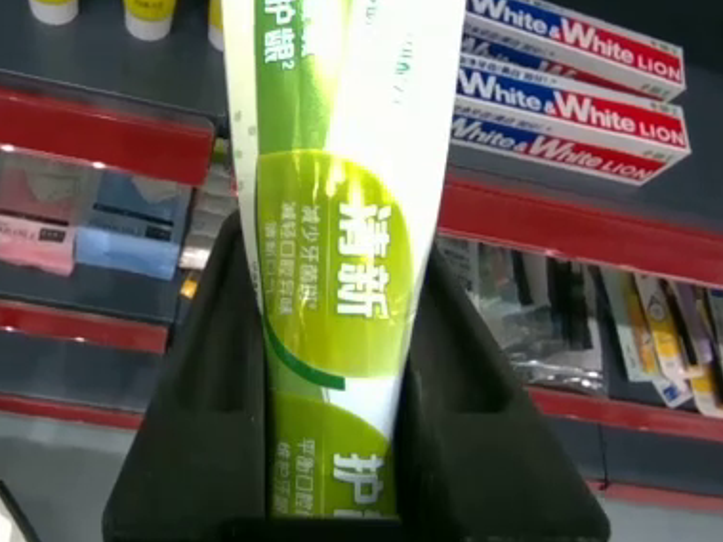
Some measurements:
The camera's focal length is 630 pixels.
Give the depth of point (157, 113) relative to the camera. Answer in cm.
approx. 34.6 cm

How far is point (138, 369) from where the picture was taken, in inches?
approx. 42.7 in

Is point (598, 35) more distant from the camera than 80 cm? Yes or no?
no

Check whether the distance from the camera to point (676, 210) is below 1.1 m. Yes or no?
yes

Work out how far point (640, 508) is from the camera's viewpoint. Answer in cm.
approx. 144.2 cm

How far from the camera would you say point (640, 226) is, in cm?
approx. 44.4 cm

